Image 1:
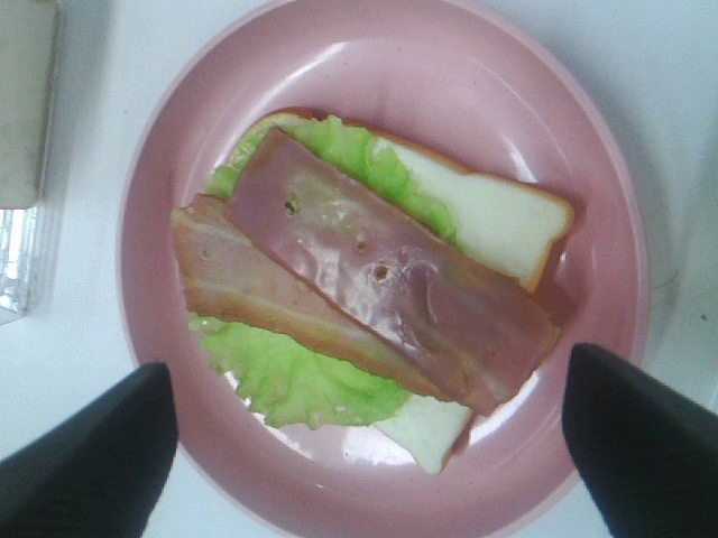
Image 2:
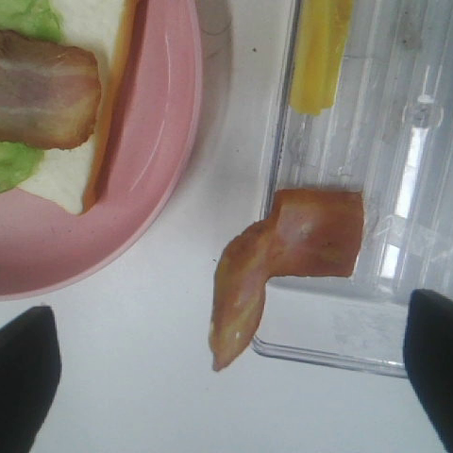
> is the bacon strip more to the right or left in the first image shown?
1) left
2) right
2
